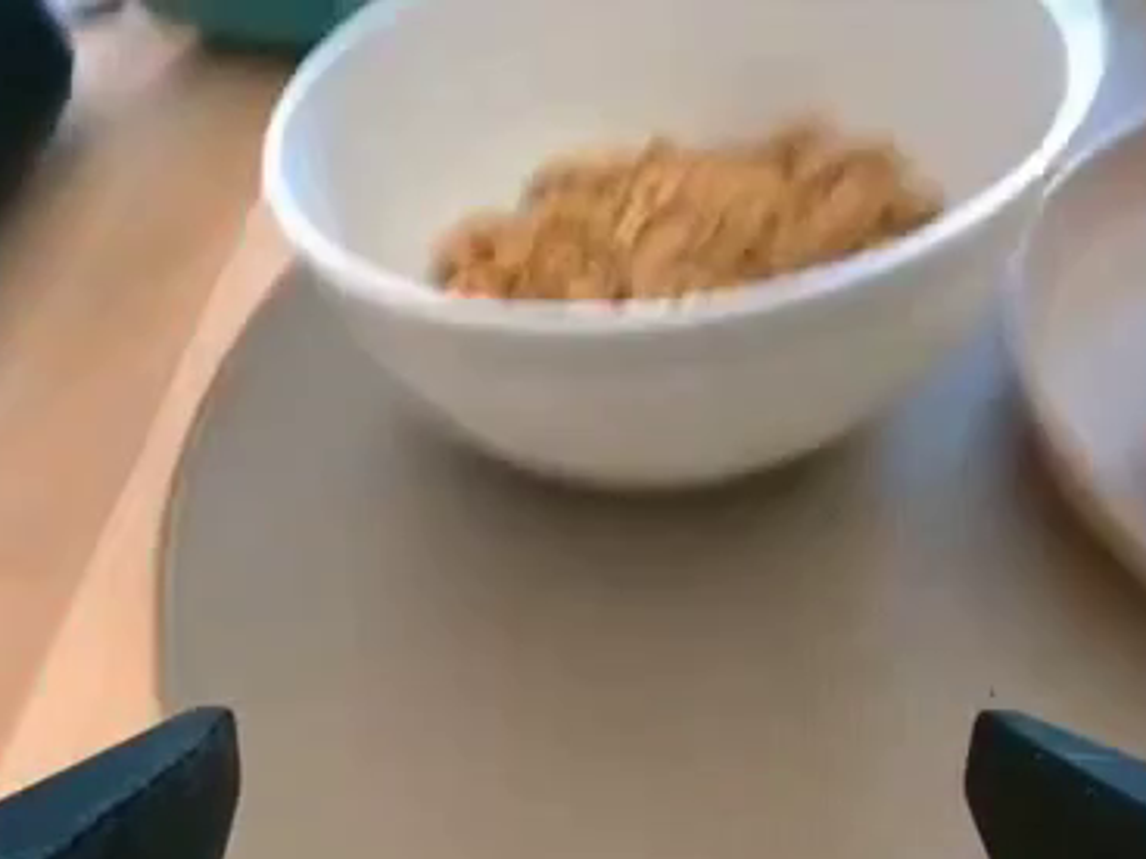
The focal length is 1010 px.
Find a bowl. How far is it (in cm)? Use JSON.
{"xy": [667, 203], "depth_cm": 22.9}
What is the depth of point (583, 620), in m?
0.208
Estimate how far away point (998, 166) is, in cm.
20.3
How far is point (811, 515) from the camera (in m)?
0.213
